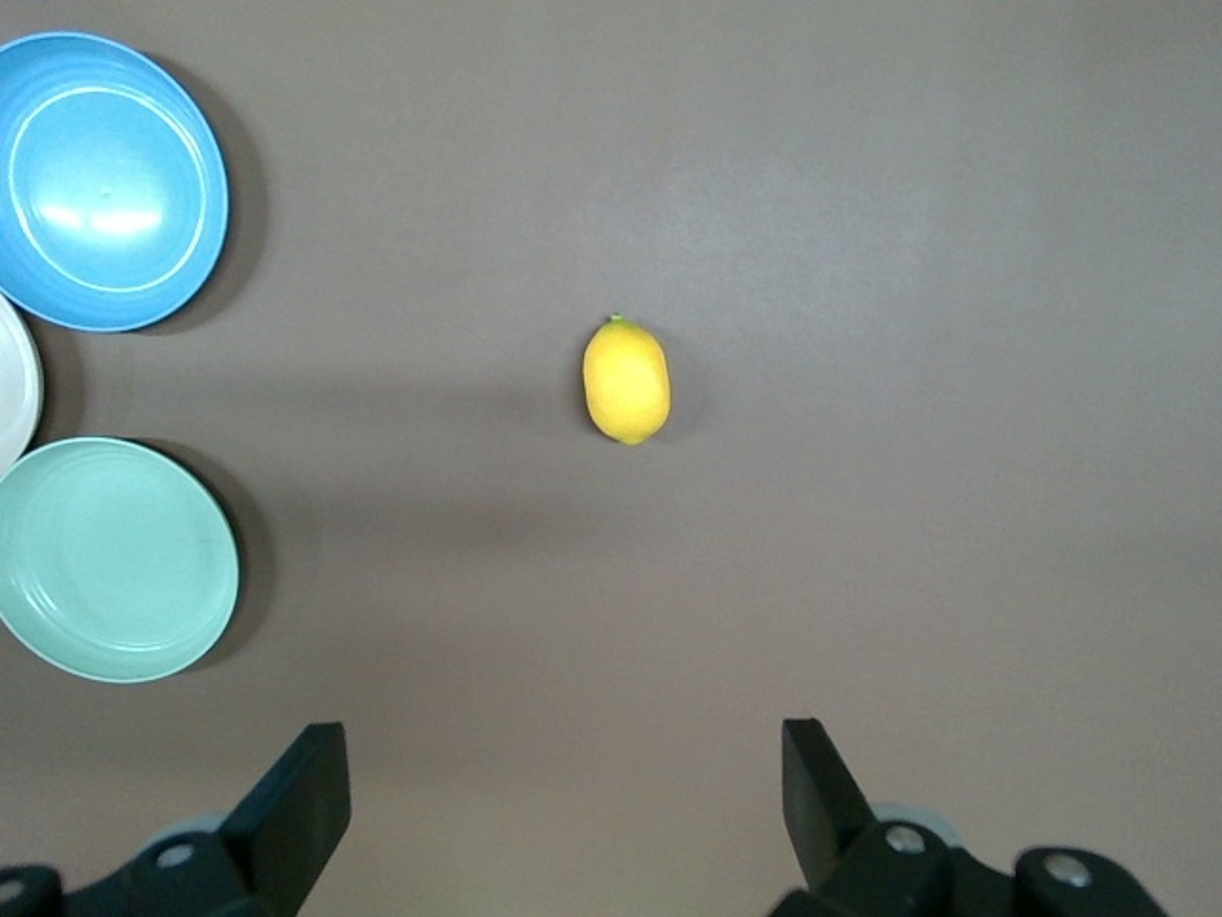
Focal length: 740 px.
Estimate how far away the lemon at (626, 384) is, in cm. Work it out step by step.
True span ≈ 8.7 cm
Opposite edges: (626, 319), (626, 444)
Span in the image = 444 - 319 = 125 px
Distance from the camera = focal length × true span / span in the image = 740 × 8.7 / 125 = 51.5 cm
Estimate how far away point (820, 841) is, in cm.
12.1
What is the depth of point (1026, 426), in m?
0.561
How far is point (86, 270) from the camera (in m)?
0.535
